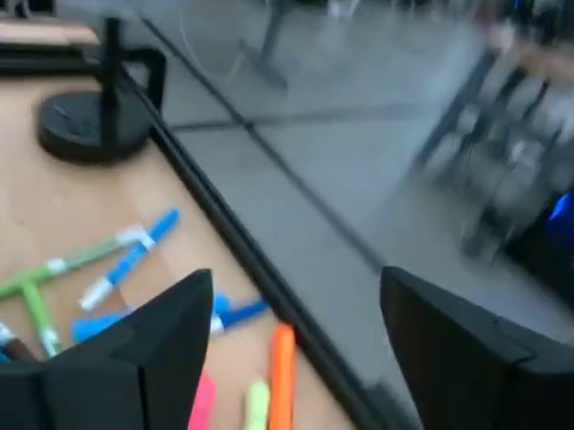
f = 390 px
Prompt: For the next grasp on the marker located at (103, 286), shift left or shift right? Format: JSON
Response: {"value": "left"}

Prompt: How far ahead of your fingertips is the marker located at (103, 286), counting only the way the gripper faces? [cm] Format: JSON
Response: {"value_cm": 17.5}

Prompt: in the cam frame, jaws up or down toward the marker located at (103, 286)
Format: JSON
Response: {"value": "down"}

